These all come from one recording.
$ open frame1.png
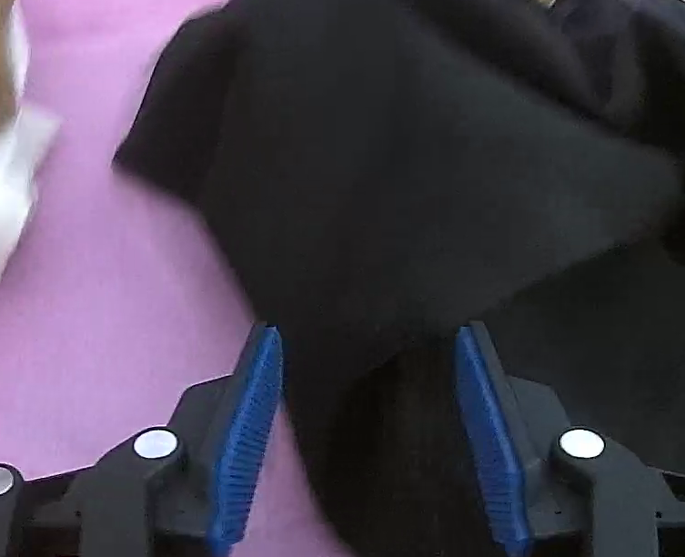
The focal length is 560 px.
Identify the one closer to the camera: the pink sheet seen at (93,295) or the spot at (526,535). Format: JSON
{"estimate": "spot at (526,535)"}
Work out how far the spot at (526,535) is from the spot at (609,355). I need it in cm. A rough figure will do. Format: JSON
{"estimate_cm": 12}
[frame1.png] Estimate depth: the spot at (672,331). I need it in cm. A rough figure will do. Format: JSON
{"estimate_cm": 17}
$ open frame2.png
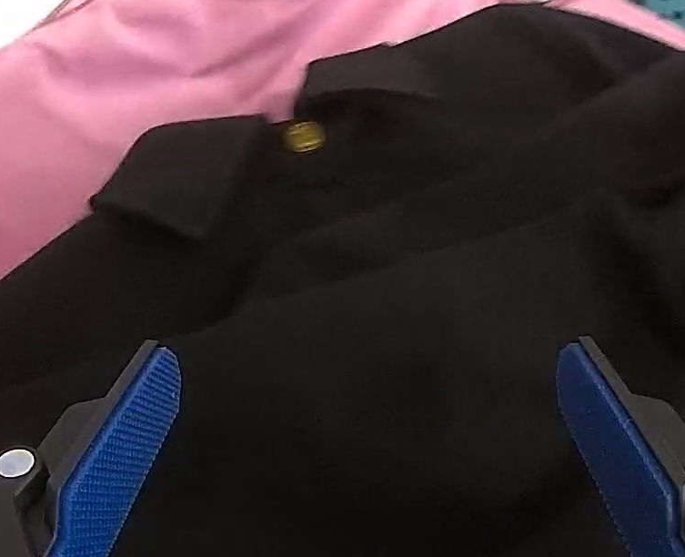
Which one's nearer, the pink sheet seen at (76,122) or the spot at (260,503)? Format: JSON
{"estimate": "spot at (260,503)"}
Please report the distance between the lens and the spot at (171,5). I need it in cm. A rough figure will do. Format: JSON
{"estimate_cm": 27}
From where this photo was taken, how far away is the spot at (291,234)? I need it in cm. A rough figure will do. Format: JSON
{"estimate_cm": 21}
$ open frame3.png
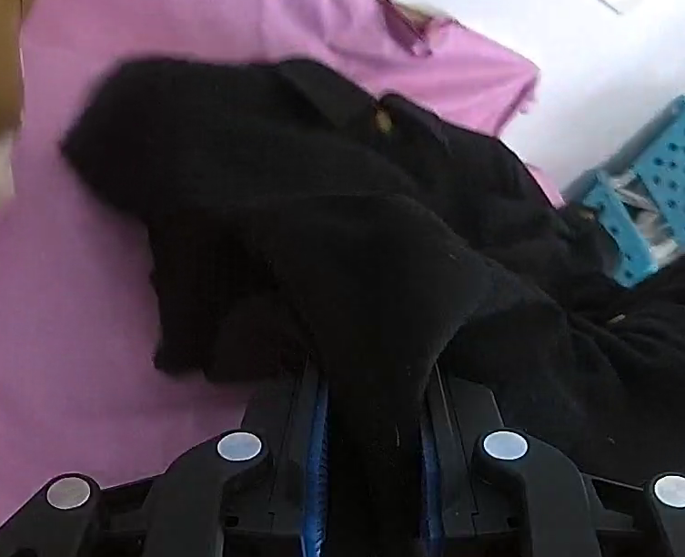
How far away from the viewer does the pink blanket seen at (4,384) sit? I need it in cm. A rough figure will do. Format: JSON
{"estimate_cm": 22}
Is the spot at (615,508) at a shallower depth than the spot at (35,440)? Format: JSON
{"estimate": true}
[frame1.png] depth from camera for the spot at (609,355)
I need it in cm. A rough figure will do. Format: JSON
{"estimate_cm": 17}
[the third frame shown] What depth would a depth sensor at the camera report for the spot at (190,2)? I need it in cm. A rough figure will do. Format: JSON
{"estimate_cm": 39}
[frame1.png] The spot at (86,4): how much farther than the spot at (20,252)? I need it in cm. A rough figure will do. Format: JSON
{"estimate_cm": 11}
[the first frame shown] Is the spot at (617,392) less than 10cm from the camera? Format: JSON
{"estimate": false}
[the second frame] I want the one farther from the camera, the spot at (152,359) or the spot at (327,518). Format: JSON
{"estimate": "spot at (327,518)"}
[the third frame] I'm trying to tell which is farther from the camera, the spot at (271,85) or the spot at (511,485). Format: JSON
{"estimate": "spot at (271,85)"}
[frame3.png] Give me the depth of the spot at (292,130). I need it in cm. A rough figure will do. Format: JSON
{"estimate_cm": 32}
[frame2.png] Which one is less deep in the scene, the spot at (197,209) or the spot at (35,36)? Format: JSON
{"estimate": "spot at (197,209)"}
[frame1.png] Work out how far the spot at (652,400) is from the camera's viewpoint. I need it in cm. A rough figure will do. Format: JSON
{"estimate_cm": 16}
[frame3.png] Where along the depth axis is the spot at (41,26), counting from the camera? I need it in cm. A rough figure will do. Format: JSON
{"estimate_cm": 35}
